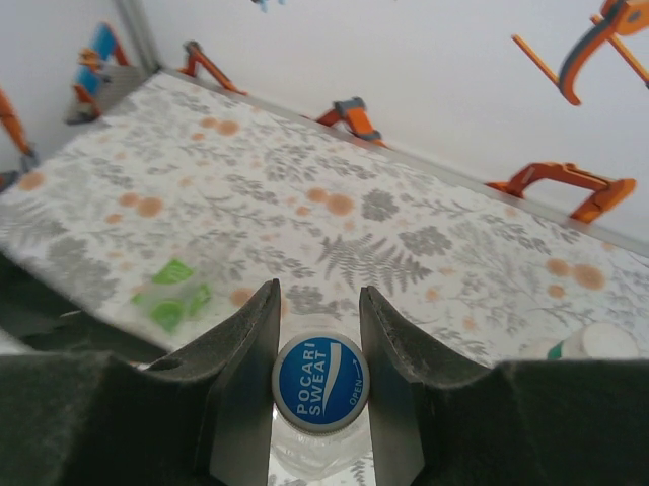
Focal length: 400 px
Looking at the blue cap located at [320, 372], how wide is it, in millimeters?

Probably around 28 mm.

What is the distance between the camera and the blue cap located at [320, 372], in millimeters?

The blue cap located at [320, 372] sits about 114 mm away.

